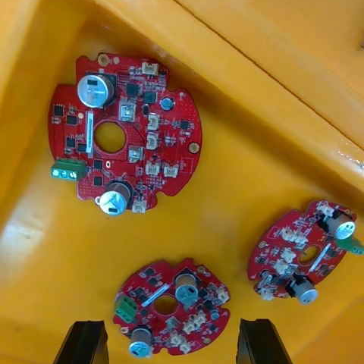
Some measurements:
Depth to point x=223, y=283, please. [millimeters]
Close to 231 millimeters.
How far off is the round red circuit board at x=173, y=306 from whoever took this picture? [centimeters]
Close to 24 centimeters.
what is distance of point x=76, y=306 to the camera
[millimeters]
Around 233 millimeters.
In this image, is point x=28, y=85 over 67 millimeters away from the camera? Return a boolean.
True
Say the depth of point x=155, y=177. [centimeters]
Roughly 18 centimeters.
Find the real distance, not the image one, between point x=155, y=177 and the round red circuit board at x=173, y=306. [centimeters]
That's roughly 12 centimeters.
